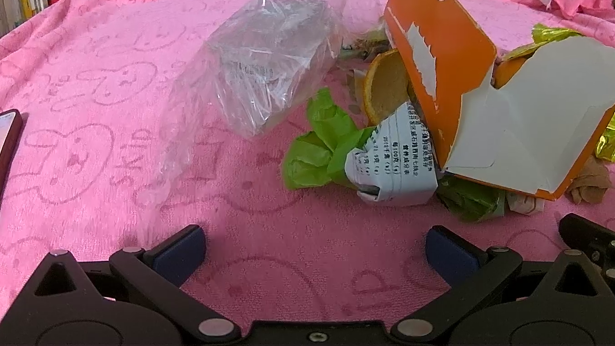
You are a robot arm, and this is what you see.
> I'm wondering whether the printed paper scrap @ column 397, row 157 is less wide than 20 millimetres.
No
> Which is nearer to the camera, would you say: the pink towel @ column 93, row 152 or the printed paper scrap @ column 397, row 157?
the printed paper scrap
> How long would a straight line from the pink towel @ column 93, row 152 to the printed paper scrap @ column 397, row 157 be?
That's roughly 195 millimetres.
